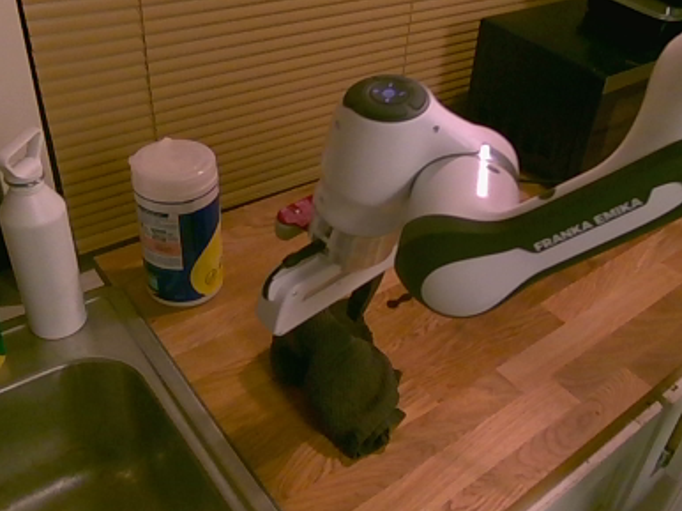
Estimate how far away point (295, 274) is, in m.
0.657
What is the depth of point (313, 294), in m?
0.688
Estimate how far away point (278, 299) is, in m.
0.662
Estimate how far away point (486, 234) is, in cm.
52.5
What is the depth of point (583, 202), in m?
0.500
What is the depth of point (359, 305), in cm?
82.4
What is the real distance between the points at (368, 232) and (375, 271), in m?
0.127
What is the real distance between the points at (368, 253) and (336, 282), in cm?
6.5
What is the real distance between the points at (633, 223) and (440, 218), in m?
0.141
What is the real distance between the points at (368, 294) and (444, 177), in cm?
26.3
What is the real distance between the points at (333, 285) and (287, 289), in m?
0.066
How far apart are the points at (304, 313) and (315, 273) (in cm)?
6.0
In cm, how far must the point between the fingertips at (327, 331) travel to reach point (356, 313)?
4.0
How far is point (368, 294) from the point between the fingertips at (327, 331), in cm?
6.8
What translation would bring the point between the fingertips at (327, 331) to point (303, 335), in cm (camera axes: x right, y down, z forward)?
-2.2, -0.9, -7.0
